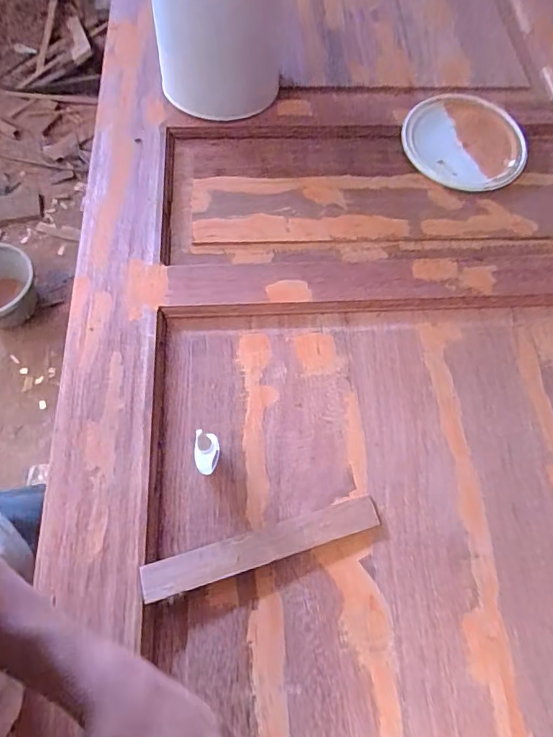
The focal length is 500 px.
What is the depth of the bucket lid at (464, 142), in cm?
73.4
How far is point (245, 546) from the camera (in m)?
0.472
